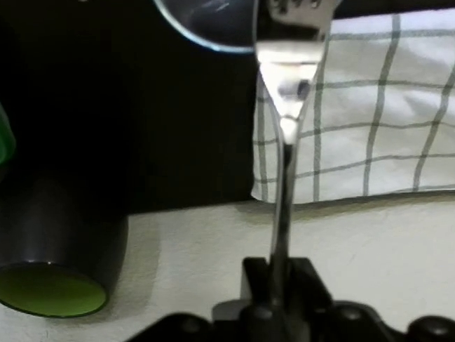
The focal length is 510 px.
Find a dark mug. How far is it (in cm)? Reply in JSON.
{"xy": [49, 267], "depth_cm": 33.5}
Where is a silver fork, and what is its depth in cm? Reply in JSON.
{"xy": [295, 6], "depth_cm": 15.2}
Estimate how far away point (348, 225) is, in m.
0.43
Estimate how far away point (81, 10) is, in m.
0.30
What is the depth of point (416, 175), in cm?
39.2
